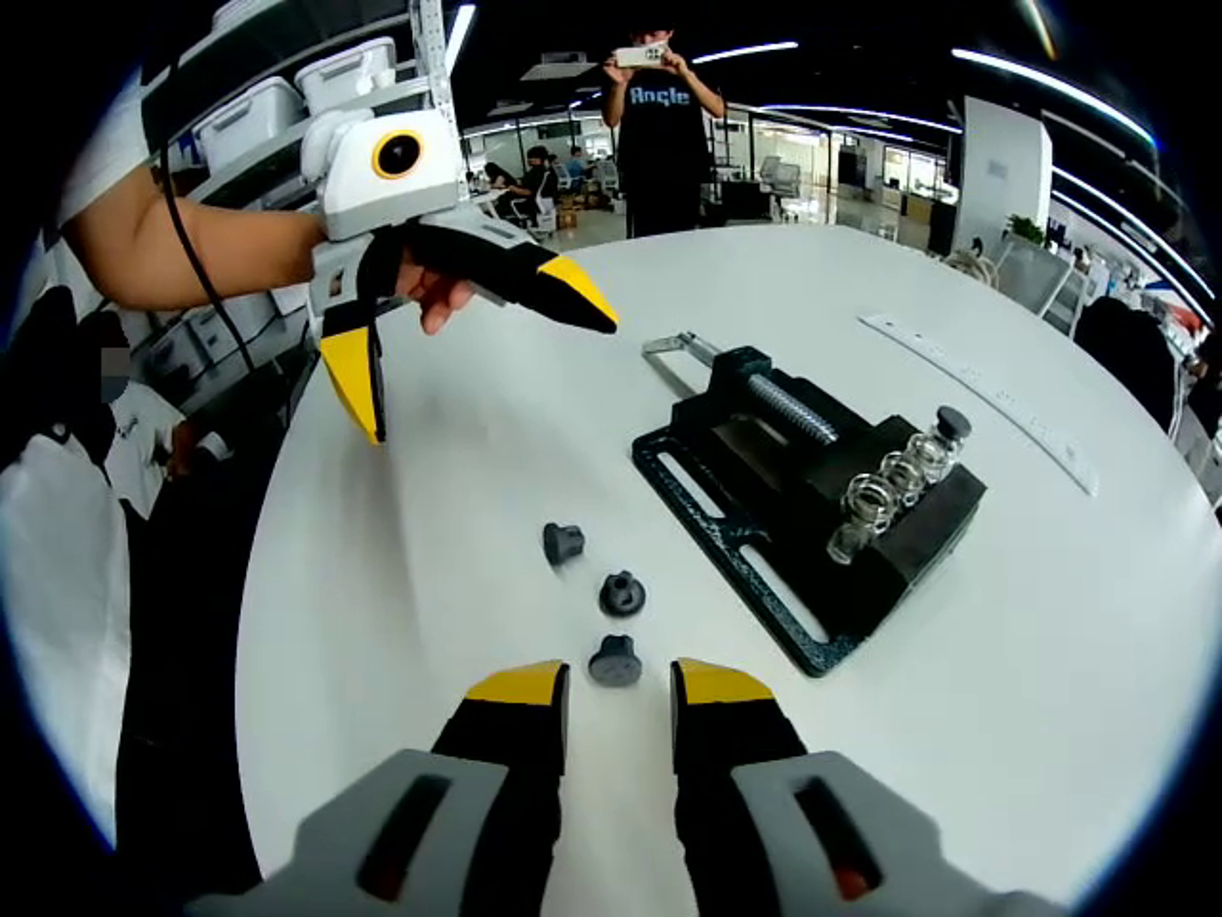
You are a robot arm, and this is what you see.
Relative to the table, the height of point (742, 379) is 38 millimetres.
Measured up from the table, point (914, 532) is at 45 millimetres.
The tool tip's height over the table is 18 millimetres.
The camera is 149 millimetres above the table.
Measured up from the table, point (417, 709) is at 0 millimetres.
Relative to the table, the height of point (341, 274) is 129 millimetres.
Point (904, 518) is 46 millimetres above the table.
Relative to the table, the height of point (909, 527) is 46 millimetres.
